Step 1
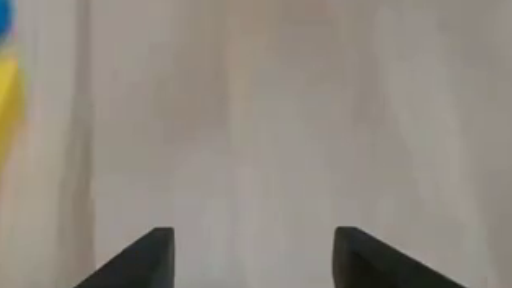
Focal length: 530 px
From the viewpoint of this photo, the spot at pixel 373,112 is 205 millimetres away.
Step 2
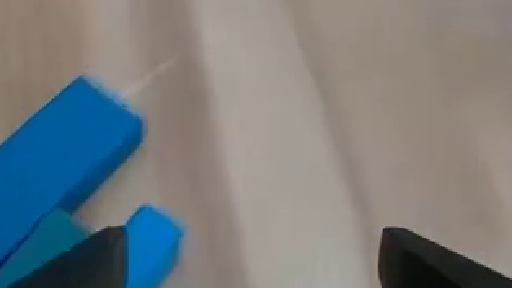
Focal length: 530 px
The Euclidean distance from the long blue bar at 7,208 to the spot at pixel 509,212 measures 168 millimetres.
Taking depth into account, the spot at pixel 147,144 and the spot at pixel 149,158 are 6 millimetres apart.
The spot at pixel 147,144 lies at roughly 189 millimetres from the camera.
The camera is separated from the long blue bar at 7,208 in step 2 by 156 millimetres.
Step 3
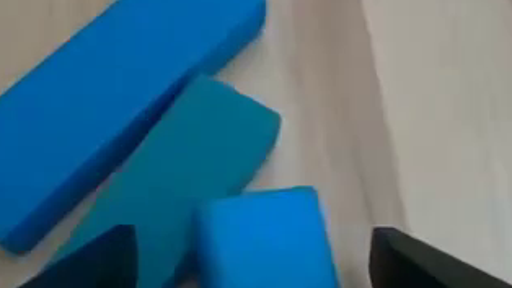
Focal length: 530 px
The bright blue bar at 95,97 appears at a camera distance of 113 millimetres.
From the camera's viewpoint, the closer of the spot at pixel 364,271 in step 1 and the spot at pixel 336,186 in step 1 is the spot at pixel 364,271 in step 1.
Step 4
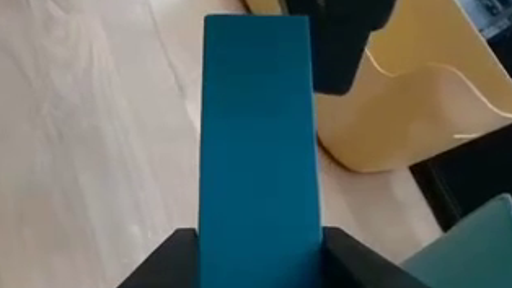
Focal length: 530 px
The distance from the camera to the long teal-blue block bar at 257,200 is 101 millimetres.
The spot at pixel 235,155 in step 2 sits 191 millimetres from the camera.
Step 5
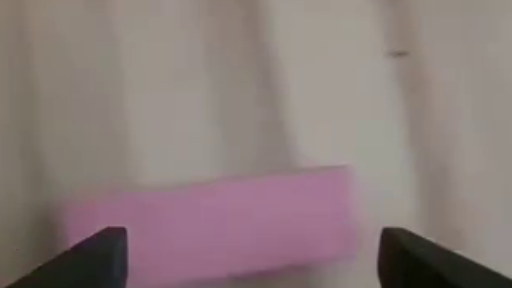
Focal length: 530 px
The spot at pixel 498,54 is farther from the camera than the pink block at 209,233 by 51 millimetres.
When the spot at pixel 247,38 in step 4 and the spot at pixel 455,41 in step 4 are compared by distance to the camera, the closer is the spot at pixel 247,38 in step 4.
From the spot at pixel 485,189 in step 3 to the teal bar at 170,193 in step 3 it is 71 millimetres.
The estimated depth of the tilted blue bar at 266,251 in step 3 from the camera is 94 millimetres.
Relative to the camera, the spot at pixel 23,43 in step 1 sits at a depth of 170 millimetres.
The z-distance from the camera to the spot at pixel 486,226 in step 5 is 177 millimetres.
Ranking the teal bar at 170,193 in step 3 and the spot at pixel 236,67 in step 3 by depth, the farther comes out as the spot at pixel 236,67 in step 3.
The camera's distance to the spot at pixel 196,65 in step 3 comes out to 119 millimetres.
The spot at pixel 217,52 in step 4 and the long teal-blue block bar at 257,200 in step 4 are 34 millimetres apart.
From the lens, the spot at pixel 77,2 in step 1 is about 182 millimetres away.
